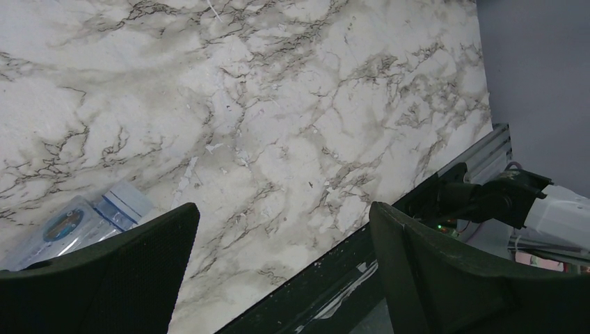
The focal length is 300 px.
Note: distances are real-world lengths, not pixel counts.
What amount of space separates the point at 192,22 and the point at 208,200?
6.64 inches

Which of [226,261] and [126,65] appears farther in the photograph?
[226,261]

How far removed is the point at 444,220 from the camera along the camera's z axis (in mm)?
511

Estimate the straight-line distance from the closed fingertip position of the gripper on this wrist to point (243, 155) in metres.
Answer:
0.177

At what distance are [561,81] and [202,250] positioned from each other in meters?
0.731

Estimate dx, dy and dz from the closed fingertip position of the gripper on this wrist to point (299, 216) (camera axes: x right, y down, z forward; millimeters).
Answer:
(9, 36, 213)

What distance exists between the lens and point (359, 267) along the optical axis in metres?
0.427

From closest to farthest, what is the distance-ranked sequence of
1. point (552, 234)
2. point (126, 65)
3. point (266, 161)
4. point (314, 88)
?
point (126, 65) → point (266, 161) → point (314, 88) → point (552, 234)

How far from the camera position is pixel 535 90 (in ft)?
2.062

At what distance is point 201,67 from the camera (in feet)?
0.940

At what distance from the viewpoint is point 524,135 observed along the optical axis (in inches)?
26.65

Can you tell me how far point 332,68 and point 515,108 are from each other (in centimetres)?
52.7

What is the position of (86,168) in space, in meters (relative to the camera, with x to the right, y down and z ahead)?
(-0.167, -0.002, 0.236)

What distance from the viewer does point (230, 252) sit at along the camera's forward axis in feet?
1.022

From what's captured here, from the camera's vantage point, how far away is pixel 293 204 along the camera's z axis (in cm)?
35.6

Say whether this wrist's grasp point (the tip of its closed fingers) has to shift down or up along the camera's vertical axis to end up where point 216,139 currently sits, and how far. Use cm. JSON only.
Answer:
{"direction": "up", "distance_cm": 4.9}

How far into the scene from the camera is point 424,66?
503mm

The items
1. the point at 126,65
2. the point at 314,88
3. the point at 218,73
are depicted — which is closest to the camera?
the point at 126,65

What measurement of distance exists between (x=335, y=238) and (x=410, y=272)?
30.5 cm

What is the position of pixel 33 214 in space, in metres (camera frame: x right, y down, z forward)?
(-0.194, 0.032, 0.218)

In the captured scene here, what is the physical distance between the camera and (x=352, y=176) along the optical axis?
0.412 meters

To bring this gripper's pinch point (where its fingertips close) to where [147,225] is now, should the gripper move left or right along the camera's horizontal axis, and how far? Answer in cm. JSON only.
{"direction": "left", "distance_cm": 4.7}

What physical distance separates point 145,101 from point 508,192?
469 millimetres

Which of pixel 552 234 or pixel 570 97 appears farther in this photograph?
pixel 570 97

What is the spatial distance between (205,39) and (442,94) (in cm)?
43.1

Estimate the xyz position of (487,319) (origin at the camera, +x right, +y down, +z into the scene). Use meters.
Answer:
(0.038, 0.030, 0.060)

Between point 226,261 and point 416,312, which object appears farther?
point 226,261
